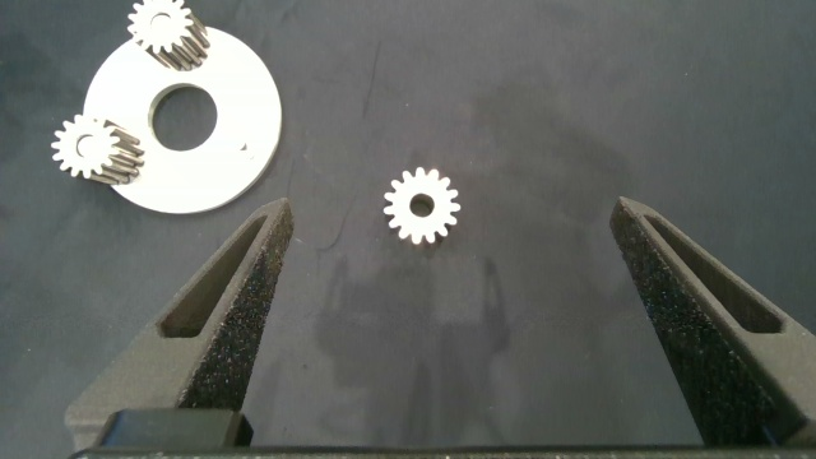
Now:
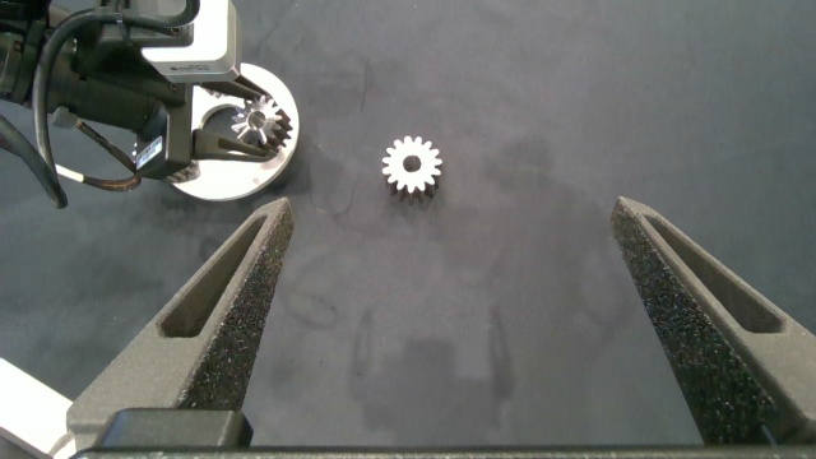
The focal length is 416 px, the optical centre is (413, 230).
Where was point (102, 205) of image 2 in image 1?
[17, 201]
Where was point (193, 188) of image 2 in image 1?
[137, 195]
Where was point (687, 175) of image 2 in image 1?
[755, 250]
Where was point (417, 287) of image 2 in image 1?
[410, 353]
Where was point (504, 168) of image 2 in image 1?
[534, 215]
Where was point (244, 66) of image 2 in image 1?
[212, 33]
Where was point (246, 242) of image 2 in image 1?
on the gripper
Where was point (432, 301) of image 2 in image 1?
[426, 372]
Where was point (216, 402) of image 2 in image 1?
on the gripper
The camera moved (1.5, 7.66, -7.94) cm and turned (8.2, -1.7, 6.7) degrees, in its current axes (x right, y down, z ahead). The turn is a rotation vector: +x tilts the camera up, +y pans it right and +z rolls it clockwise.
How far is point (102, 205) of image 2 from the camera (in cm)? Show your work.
In image 1: (17, 201)
Lens distortion: small
Corrected for the turn = (17, 201) rotated by (-8.2, 1.7, -6.7) degrees = (40, 305)
Shift in y = 305 − 205 = 100 px
Pixels from centre = 305 − 230 = 75 px
Depth = (focal length × move down − pixels from centre × move ahead) / shift = (416 × 7.66 − 75 × (-7.94)) / 100 = (3186.56 − (-595.5)) / 100 = 3782.06 / 100 = 37.8 cm
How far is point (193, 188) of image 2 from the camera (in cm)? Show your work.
In image 1: (137, 195)
Lens distortion: small
Corrected for the turn = (137, 195) rotated by (-8.2, 1.7, -6.7) degrees = (155, 286)
Shift in y = 286 − 188 = 98 px
Pixels from centre = 286 − 230 = 56 px
Depth = (focal length × move down − pixels from centre × move ahead) / shift = (416 × 7.66 − 56 × (-7.94)) / 98 = (3186.56 − (-444.64)) / 98 = 3631.2 / 98 = 37.1 cm
